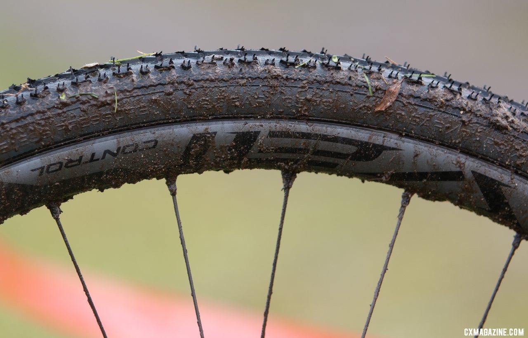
| object length the dry leaf fragment located at x=389, y=96 | 0.8 inches. |
| the dry leaf fragment located at x=389, y=96 distance from the black spoke located at x=186, y=256 | 5.0 inches. |
